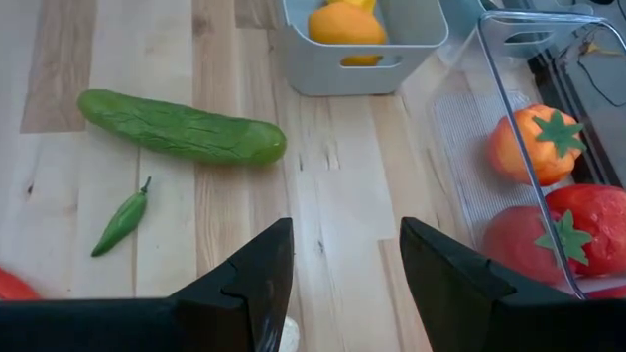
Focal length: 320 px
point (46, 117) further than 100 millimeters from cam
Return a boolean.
True

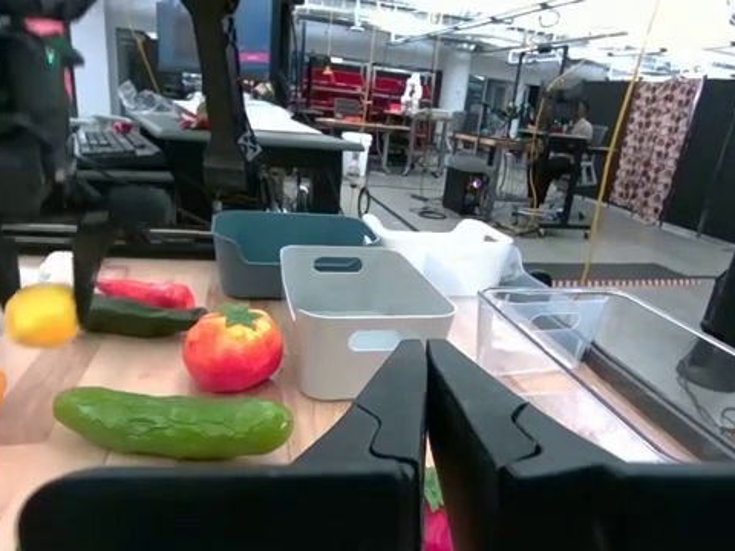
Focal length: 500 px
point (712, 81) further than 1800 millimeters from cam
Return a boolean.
True

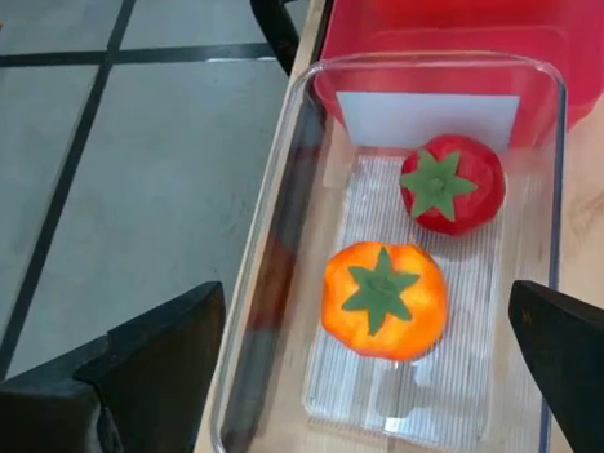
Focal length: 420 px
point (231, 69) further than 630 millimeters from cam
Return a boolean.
True

